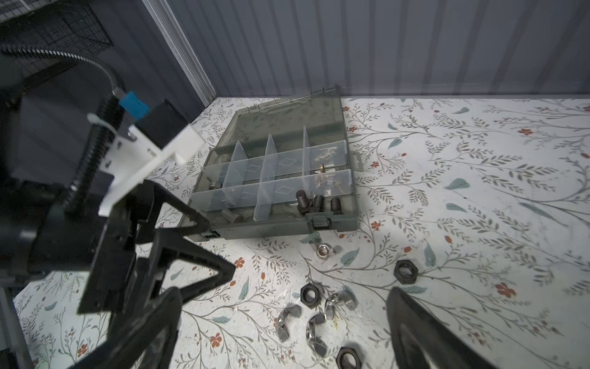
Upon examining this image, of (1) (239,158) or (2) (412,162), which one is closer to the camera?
(2) (412,162)

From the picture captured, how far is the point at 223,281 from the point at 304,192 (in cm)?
18.4

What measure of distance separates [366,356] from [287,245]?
0.157 meters

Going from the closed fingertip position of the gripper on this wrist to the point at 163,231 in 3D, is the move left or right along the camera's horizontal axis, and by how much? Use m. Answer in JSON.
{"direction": "left", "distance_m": 0.085}

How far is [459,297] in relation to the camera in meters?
0.227

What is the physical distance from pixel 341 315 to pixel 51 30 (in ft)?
2.572

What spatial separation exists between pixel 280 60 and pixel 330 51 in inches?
5.89

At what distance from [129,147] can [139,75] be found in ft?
2.098

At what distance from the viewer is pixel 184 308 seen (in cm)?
31.2

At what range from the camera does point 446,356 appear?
0.062 metres

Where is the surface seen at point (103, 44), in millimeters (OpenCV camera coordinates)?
(-468, -327, 530)

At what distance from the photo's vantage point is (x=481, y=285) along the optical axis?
0.227 m

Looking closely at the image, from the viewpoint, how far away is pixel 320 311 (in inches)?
10.16

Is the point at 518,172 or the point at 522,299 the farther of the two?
the point at 518,172

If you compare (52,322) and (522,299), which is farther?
(52,322)

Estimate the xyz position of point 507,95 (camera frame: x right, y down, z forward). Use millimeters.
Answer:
(420, -150, 390)

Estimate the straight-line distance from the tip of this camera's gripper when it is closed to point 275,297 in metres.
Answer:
0.213

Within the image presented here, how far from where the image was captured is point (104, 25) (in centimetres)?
54.8

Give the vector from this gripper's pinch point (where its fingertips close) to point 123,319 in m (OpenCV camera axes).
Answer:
(-0.105, 0.033, 0.038)

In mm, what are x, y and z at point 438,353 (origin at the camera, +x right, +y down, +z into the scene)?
(48, 50, 65)

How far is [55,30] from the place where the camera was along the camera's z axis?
1.533 feet

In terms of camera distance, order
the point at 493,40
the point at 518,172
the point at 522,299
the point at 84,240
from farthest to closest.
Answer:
the point at 493,40 → the point at 518,172 → the point at 522,299 → the point at 84,240

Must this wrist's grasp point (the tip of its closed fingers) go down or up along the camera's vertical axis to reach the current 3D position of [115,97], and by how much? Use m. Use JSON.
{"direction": "up", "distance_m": 0.108}

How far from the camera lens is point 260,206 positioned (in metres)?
0.332

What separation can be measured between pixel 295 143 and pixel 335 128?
83 mm

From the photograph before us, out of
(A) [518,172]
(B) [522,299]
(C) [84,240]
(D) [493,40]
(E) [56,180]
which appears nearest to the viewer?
(C) [84,240]

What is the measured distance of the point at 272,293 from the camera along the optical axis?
11.33 inches
